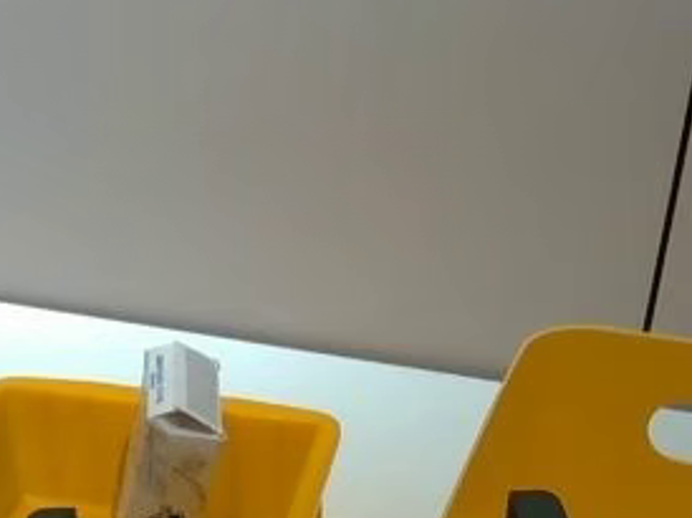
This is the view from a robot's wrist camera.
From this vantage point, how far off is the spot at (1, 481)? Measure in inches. 18.6 in
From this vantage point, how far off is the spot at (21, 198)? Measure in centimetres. 66.6 cm
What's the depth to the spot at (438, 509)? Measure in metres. 0.520 m
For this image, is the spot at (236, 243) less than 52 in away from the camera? Yes
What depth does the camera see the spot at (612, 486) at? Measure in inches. 18.7 in
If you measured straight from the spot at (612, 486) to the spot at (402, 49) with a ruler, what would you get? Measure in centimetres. 25.9 cm
